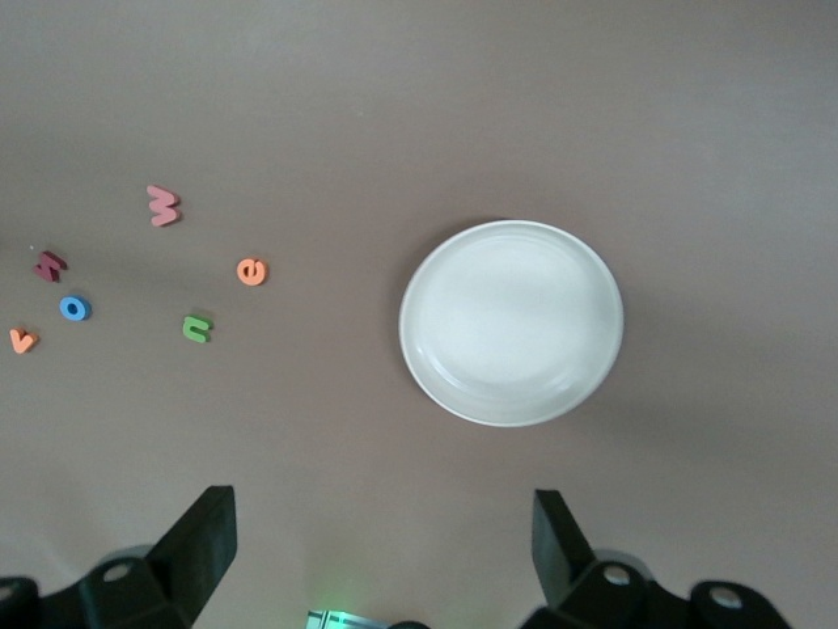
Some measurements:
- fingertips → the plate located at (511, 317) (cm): 33.0
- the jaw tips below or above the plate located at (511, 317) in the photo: below
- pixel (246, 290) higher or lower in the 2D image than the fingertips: higher
